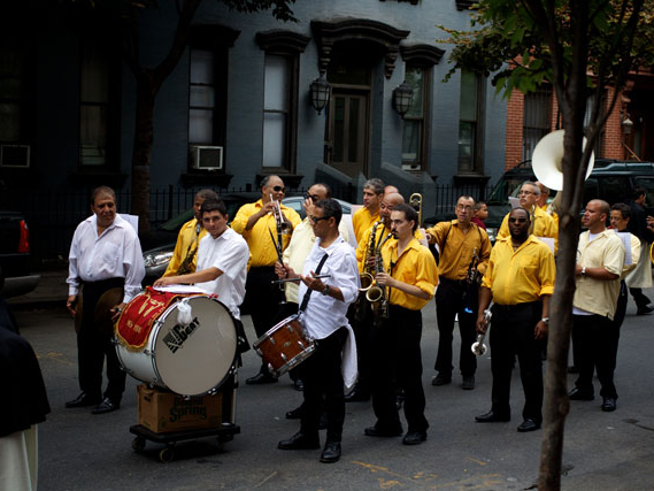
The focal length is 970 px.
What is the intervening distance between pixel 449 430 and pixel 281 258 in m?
2.11

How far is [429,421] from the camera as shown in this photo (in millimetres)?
8494

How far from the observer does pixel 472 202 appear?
986 centimetres

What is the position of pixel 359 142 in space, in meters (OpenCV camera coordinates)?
(0.78, -2.50, 23.31)

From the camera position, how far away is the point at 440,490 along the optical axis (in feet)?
21.7

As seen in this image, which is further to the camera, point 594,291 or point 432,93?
point 432,93

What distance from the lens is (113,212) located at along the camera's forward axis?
850 centimetres

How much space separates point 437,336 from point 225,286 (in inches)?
211

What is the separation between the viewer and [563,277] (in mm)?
4719

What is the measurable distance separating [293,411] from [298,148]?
1372cm

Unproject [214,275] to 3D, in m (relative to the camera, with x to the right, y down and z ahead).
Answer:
(-0.89, 0.24, 7.66)

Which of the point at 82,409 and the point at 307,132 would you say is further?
the point at 307,132

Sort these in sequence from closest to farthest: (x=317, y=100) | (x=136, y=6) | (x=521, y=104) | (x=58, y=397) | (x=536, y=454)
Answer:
(x=536, y=454), (x=58, y=397), (x=136, y=6), (x=317, y=100), (x=521, y=104)

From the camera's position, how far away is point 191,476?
22.2 feet

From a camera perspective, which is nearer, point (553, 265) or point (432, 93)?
point (553, 265)

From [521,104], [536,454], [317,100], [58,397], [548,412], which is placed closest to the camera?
[548,412]

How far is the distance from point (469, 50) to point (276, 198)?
1225 cm

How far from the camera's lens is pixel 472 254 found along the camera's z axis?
992 centimetres

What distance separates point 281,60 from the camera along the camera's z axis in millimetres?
21523

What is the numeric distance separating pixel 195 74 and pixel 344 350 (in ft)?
46.3

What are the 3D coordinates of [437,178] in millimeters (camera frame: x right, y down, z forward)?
(2774, -1676, 24264)

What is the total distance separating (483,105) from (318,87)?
547 centimetres

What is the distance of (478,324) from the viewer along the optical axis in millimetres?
8476
